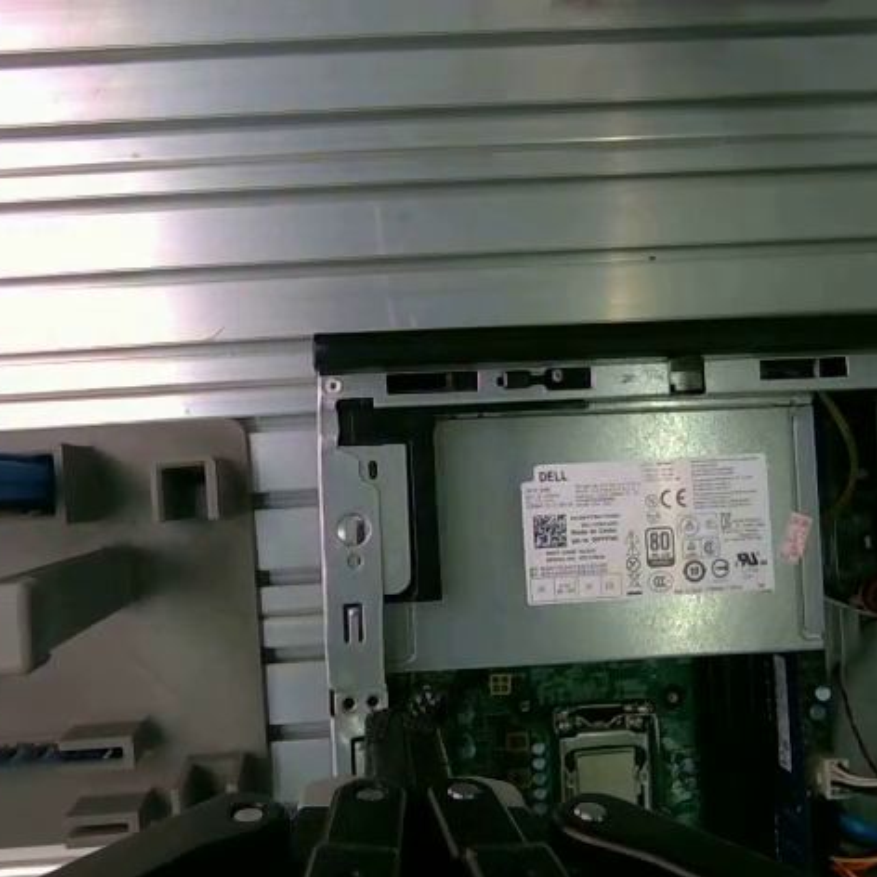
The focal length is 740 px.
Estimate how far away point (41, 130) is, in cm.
38.3
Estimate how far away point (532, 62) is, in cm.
39.1
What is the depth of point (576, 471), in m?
0.224
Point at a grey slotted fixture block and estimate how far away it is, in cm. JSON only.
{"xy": [101, 602], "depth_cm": 32.7}
